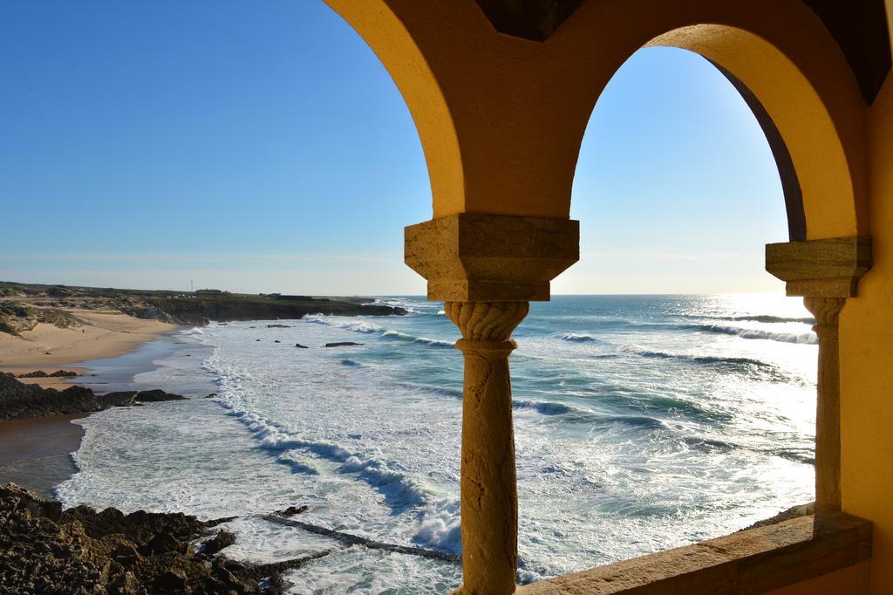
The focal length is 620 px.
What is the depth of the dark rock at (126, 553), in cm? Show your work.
Opposite edges: (115, 546), (139, 562)
True size ≈ 29.3 cm
Size in pixels = sqrt((139 - 115)^2 + (562 - 546)^2) = 29 px
Depth = focal length * true size / size in pixels = 620 * 29.3 / 29 = 626.4 cm
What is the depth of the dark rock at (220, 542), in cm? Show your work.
Opposite edges: (205, 553), (232, 532)
True size ≈ 39.1 cm
Size in pixels = sqrt((232 - 205)^2 + (553 - 532)^2) = 34 px
Depth = focal length * true size / size in pixels = 620 * 39.1 / 34 = 713.0 cm
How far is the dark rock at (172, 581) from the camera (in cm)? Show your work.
Opposite edges: (154, 582), (187, 582)
True size ≈ 30.7 cm
Size in pixels = 187 - 154 = 33 px
Depth = focal length * true size / size in pixels = 620 * 30.7 / 33 = 576.8 cm
